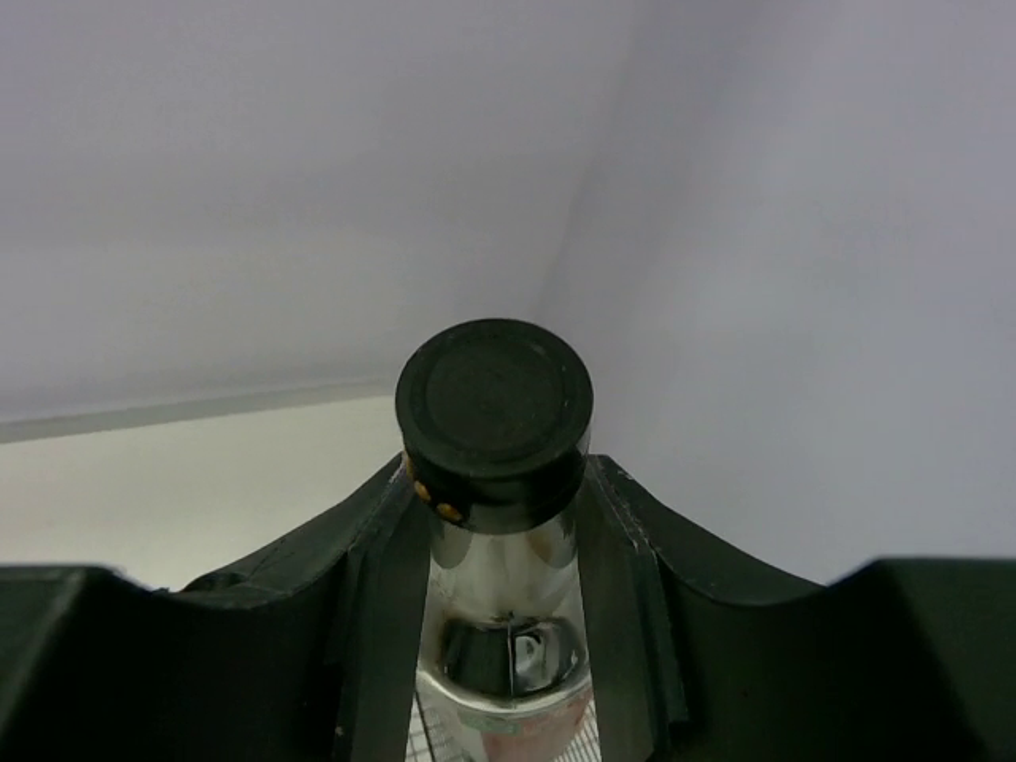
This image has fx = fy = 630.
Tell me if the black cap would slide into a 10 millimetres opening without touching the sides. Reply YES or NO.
NO.
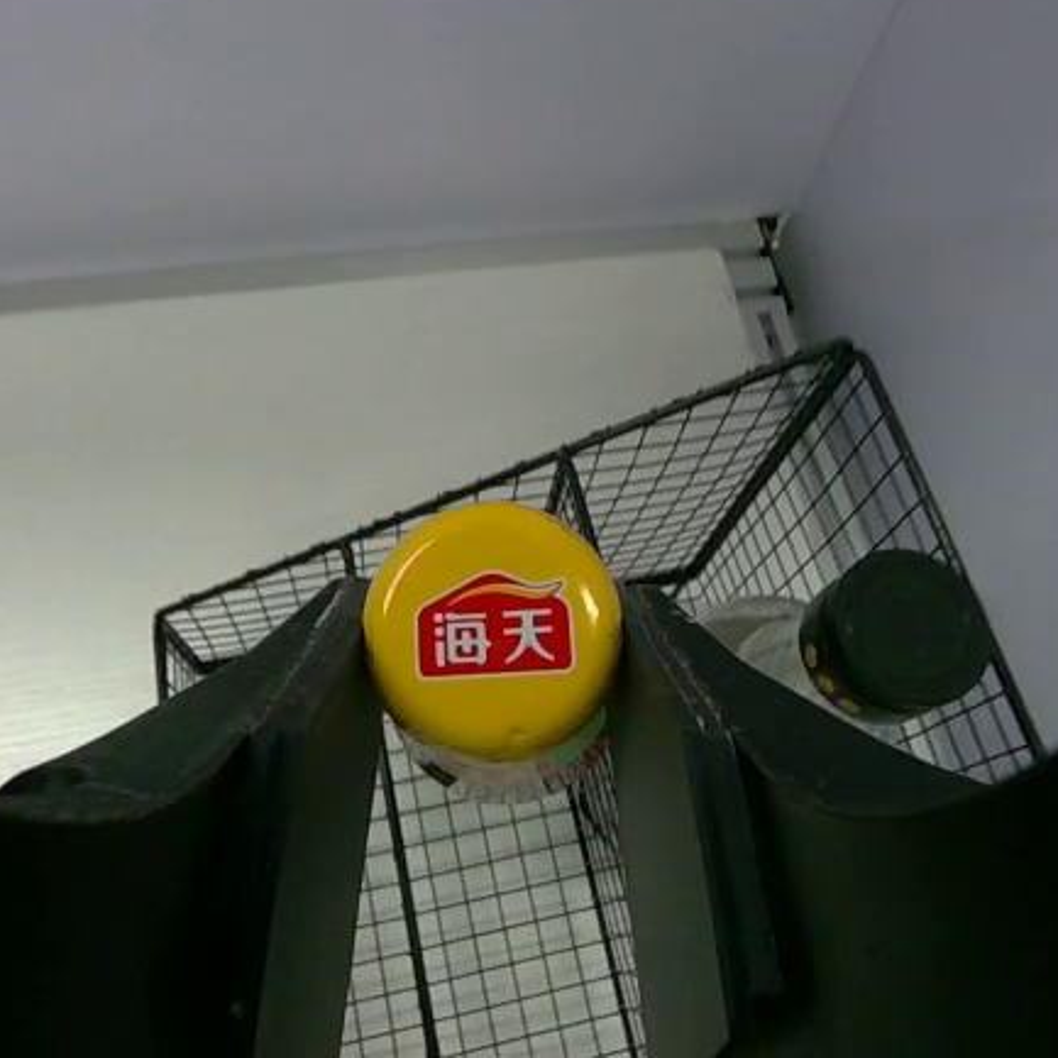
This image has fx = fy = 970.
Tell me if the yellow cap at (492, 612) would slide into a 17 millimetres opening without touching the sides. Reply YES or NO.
NO.
